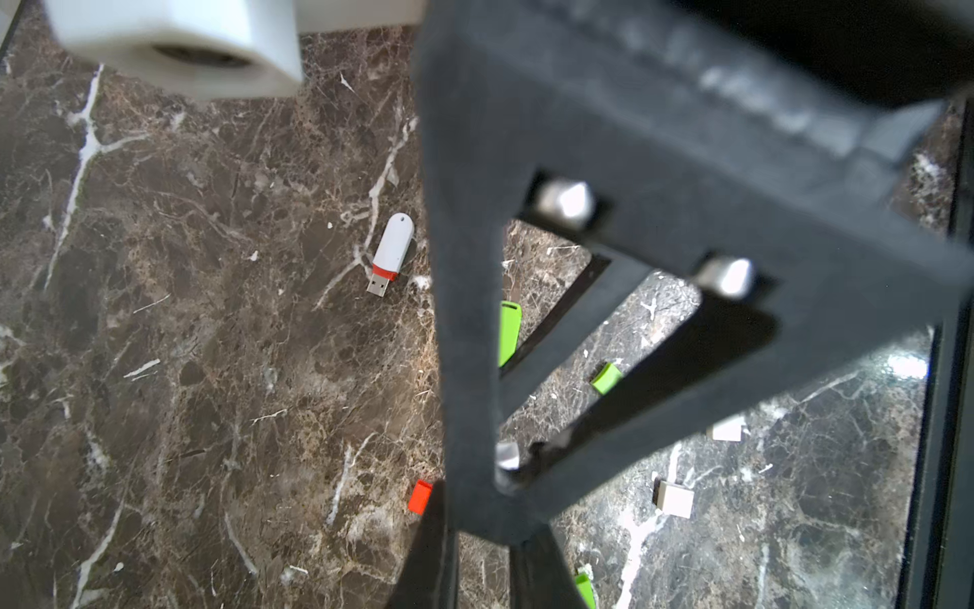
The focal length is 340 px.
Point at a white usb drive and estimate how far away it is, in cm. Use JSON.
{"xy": [393, 244], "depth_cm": 23.3}
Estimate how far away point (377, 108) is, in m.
0.251
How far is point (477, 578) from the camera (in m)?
0.218
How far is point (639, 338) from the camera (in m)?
0.231
